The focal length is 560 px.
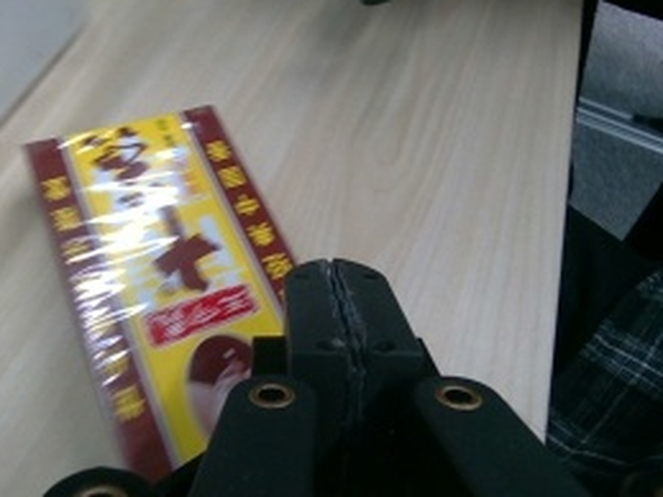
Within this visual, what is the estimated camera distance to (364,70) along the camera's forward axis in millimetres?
240

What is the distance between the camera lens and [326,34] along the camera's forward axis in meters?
0.249

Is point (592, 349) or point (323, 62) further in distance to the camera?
point (592, 349)

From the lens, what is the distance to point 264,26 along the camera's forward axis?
0.799 ft

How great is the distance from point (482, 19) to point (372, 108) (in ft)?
0.309

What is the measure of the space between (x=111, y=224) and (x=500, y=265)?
129 millimetres

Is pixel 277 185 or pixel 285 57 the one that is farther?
pixel 285 57

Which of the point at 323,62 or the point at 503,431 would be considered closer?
the point at 503,431

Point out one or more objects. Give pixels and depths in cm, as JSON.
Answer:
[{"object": "yellow box", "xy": [162, 265], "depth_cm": 14.2}]

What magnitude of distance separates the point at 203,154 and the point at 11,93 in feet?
0.245

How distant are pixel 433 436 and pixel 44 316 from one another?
0.128 metres

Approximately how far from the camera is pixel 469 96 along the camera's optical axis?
24.6cm

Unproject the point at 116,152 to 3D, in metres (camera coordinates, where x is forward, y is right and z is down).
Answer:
(0.159, -0.063, -0.028)

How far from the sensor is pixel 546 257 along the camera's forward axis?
0.672ft

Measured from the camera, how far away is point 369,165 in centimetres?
21.1

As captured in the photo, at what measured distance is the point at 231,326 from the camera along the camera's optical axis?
0.449ft

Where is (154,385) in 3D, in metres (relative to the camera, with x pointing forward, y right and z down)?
(0.124, -0.041, 0.032)

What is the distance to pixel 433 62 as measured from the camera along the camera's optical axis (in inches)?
9.96
